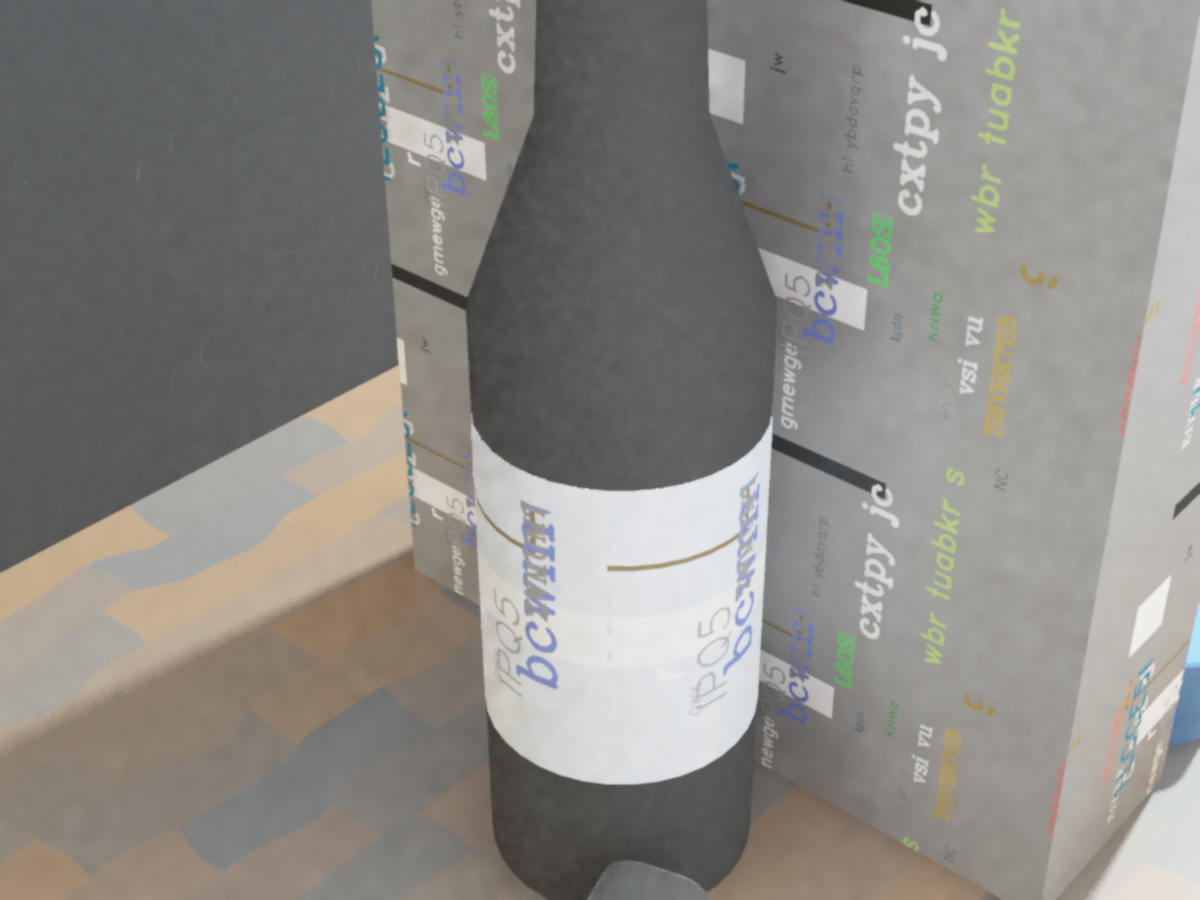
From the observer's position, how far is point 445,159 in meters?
0.441

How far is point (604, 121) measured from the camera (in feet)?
1.090

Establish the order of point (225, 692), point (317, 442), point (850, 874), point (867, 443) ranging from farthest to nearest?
point (317, 442) → point (225, 692) → point (850, 874) → point (867, 443)

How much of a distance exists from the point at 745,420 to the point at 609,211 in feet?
0.168

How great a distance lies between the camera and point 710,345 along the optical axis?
13.71 inches

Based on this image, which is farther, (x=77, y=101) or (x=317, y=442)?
(x=317, y=442)

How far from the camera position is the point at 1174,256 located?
13.17 inches

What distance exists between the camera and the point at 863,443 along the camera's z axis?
0.393 meters

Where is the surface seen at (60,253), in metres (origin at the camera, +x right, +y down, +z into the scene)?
(-0.140, -0.051, 0.500)

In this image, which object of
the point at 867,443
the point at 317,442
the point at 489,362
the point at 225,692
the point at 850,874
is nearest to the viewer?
the point at 489,362

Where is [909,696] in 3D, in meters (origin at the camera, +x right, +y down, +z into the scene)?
(0.067, 0.053, 0.417)

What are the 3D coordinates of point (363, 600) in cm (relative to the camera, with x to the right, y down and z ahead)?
(-6.3, 4.0, 51.5)

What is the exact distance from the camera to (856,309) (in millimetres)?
378

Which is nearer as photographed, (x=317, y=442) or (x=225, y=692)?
(x=225, y=692)

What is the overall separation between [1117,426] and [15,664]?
0.291m

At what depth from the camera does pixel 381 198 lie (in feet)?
1.900

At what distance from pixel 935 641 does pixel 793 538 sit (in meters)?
0.038

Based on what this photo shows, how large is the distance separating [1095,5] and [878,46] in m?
0.045

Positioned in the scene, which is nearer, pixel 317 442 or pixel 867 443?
pixel 867 443

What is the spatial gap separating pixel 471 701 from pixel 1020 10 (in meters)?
0.233

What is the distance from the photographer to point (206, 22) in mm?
506

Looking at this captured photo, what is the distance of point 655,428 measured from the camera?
0.351 m

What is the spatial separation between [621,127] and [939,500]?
0.349 ft
